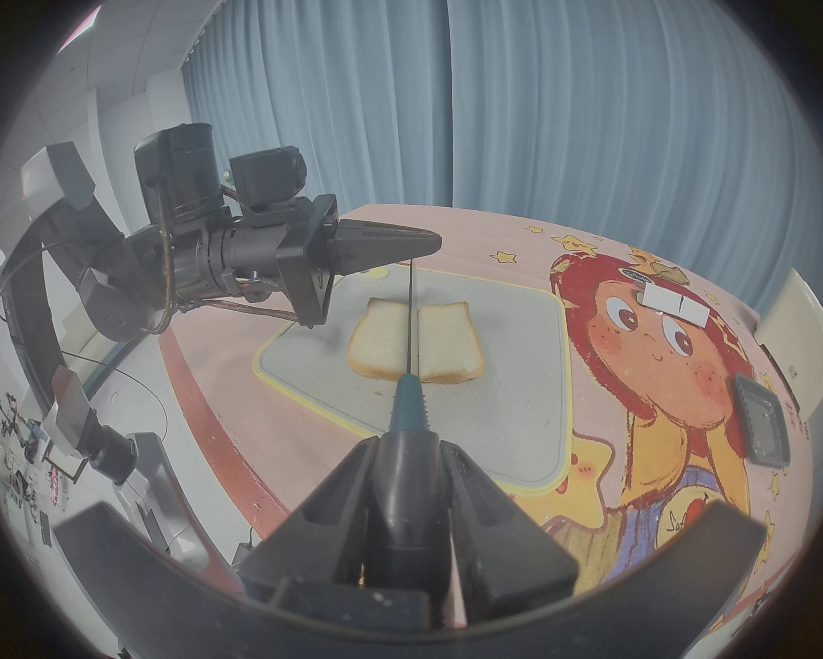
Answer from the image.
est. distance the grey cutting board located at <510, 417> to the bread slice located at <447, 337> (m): 0.074
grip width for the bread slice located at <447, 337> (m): 0.044
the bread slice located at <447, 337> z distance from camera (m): 0.171
